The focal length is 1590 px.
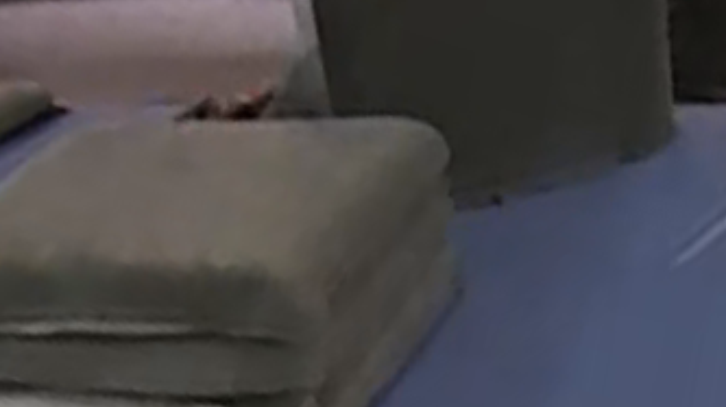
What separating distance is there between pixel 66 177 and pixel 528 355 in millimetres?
521

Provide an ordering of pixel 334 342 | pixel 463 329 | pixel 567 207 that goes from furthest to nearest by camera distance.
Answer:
1. pixel 567 207
2. pixel 463 329
3. pixel 334 342

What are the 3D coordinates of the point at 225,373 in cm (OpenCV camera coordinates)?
(-11.7, 14.6, 140.3)

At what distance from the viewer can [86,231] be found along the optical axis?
1.546m

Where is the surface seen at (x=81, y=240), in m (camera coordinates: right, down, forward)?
(-0.261, 0.034, 1.532)

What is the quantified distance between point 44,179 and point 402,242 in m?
0.393

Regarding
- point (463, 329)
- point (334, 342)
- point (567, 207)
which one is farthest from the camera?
point (567, 207)

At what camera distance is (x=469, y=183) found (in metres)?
1.953

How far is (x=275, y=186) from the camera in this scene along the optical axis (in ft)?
5.104

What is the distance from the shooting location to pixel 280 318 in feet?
4.346

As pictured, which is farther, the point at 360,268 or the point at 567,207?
the point at 567,207

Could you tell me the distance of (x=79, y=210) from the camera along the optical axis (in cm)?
158.5

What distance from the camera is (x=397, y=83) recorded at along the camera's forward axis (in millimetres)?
1918

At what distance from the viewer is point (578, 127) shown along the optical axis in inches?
77.49

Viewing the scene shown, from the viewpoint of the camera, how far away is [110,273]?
1.395m

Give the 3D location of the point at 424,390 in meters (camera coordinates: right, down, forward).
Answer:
(0.055, 0.166, 1.428)

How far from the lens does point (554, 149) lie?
1966 millimetres

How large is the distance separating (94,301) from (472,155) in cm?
68.9

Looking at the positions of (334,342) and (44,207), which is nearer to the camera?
(334,342)

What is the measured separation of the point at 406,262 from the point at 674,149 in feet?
1.920

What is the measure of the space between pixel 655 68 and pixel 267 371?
2.613ft

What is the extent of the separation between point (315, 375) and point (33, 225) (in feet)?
1.195
